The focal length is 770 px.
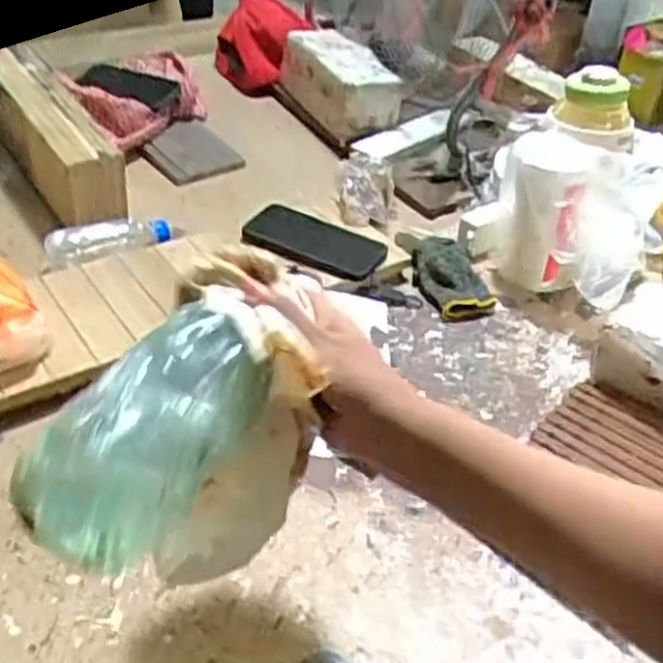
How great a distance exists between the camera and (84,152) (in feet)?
3.231

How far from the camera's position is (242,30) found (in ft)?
5.028

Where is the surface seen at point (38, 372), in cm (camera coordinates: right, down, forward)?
(-28.4, 3.9, 75.2)

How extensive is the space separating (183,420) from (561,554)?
224mm

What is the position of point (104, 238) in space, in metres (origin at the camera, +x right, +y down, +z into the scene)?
(-0.283, -0.116, 0.965)

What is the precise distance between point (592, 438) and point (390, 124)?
79.2cm

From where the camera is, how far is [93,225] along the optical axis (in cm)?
98.5

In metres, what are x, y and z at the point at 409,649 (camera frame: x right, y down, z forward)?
(0.057, 0.230, 0.556)

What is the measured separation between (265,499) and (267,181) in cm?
78.1

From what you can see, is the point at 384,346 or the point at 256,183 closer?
the point at 384,346

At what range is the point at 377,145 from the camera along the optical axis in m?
1.290

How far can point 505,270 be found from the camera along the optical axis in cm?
99.7

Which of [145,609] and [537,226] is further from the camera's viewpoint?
[537,226]

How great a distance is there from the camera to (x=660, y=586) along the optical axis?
407 millimetres

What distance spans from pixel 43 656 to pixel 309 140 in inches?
37.69

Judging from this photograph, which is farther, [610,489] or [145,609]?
[145,609]

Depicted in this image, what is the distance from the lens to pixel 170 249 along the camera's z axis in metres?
0.954

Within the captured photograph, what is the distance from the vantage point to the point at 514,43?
4.274ft

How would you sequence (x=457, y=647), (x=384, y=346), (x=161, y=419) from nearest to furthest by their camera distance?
(x=161, y=419)
(x=457, y=647)
(x=384, y=346)

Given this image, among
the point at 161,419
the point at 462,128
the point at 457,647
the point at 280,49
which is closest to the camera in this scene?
the point at 161,419

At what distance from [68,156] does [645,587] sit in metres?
0.840

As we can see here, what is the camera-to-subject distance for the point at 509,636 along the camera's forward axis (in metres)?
0.564

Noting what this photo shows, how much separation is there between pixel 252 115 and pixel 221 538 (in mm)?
1020
